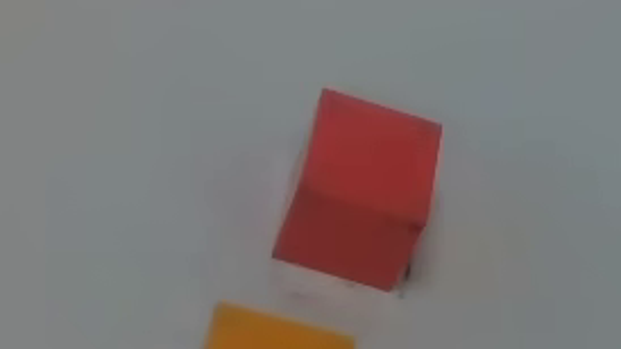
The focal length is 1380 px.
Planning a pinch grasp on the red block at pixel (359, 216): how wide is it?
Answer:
4.0 centimetres.
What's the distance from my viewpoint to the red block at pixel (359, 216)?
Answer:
40.5 centimetres.
